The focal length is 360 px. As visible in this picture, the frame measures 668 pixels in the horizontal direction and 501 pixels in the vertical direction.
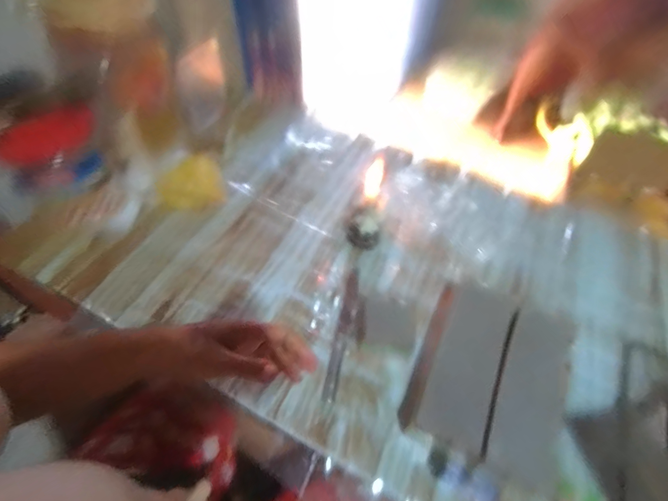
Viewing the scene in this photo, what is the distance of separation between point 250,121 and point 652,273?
33.01 inches

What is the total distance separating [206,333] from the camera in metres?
0.34

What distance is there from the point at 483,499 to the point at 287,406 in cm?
24.6

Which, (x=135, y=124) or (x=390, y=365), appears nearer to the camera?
(x=390, y=365)

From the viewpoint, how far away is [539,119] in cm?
184.5

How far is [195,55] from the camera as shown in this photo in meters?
0.69

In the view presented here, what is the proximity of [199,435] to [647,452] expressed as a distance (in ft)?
1.97

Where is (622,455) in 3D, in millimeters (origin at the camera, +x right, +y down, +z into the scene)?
(342, 244, 431)

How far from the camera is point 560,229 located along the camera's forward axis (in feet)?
2.18

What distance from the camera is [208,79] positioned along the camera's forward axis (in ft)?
2.44

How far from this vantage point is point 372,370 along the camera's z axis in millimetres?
487

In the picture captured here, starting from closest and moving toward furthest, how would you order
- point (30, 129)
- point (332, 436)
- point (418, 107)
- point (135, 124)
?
1. point (332, 436)
2. point (30, 129)
3. point (135, 124)
4. point (418, 107)

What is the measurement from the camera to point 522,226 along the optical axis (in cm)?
65.8

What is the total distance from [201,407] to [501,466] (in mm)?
443

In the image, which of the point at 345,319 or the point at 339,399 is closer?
the point at 339,399

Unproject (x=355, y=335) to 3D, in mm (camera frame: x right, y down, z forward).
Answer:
(30, 120, 511)

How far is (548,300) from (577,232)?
0.19 metres

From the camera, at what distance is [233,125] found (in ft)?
2.66

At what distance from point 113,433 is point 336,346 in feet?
1.22

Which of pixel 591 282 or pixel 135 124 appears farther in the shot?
pixel 135 124

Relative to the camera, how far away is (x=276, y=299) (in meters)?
0.54

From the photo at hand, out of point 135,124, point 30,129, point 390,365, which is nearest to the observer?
point 390,365

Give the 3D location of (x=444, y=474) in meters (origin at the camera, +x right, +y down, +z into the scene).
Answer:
(0.124, 0.252, 0.411)
